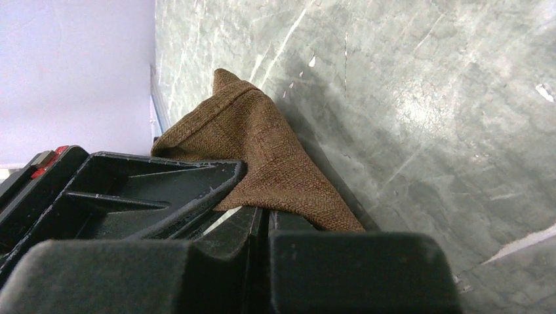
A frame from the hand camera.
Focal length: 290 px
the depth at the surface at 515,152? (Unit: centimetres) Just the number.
7.0
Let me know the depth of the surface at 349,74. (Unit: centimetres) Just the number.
11.5
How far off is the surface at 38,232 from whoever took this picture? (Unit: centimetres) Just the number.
11.5
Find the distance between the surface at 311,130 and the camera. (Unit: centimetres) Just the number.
14.2
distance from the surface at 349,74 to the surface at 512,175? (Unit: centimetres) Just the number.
6.6
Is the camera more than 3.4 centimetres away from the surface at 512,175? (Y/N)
Y
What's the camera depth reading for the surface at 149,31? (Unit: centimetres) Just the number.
51.3
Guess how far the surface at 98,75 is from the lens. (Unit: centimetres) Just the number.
53.7
